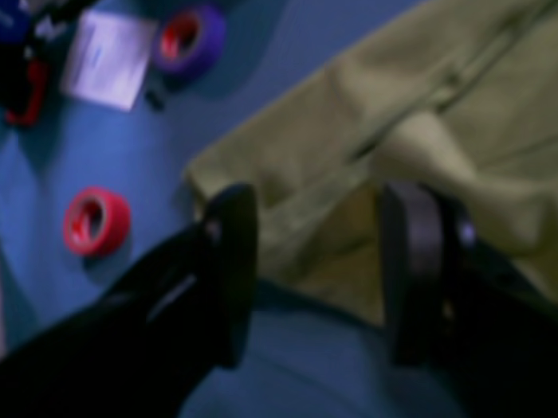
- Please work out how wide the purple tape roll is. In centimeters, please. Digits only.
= 5.5
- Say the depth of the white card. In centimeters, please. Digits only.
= 32.9
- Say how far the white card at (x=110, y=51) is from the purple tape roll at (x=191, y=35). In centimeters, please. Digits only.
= 8.1
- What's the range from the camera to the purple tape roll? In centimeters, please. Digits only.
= 29.5
